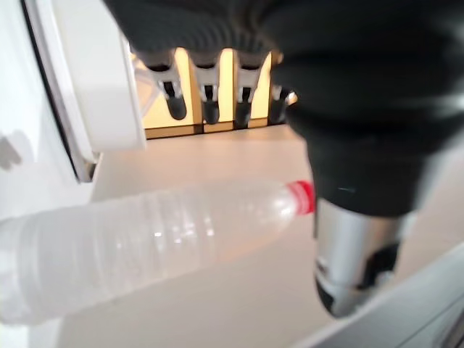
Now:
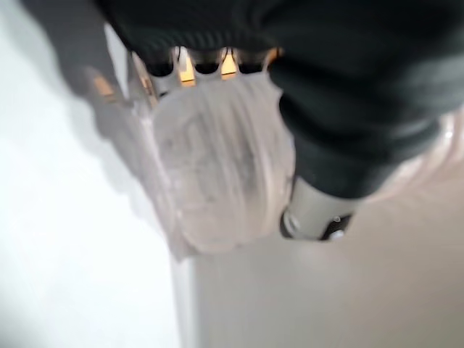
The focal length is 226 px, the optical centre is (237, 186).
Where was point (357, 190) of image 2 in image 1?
on the gripper
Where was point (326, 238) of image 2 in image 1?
on the gripper
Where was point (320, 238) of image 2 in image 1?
on the gripper
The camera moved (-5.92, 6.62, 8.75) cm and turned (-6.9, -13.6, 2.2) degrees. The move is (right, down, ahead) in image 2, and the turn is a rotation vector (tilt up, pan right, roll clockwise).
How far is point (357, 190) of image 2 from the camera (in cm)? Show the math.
Match in image 1: it moves with the camera, so can't triangulate
Depth ≈ 7.5 cm
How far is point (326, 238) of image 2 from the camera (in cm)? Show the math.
Match in image 1: it moves with the camera, so can't triangulate
Depth ≈ 10.6 cm
